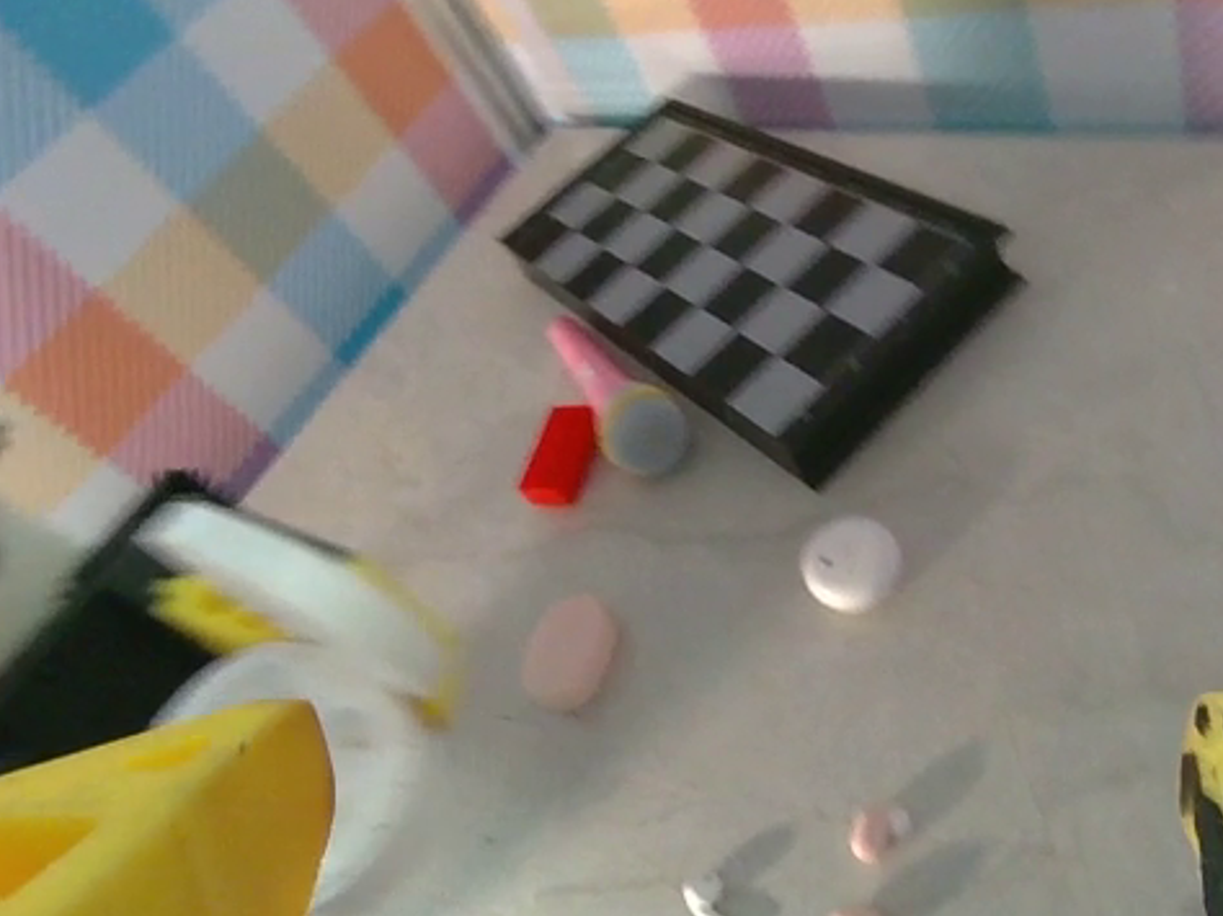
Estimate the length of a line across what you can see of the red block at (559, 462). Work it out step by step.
True size ≈ 6.6 cm
Opposite edges: (542, 504), (583, 407)
Size in pixels = √((583 − 542)² + (504 − 407)²) = 105 px
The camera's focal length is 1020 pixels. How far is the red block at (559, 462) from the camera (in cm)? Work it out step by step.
Distance from the camera = focal length × true size ÷ size in pixels = 1020 × 6.6 ÷ 105 = 64.1 cm
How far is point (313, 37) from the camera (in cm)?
82.0
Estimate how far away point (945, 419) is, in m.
0.55
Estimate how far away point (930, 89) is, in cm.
72.2
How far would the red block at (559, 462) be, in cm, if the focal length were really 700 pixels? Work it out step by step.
Distance from the camera = focal length × true size ÷ size in pixels = 700 × 6.6 ÷ 105 = 44.0 cm
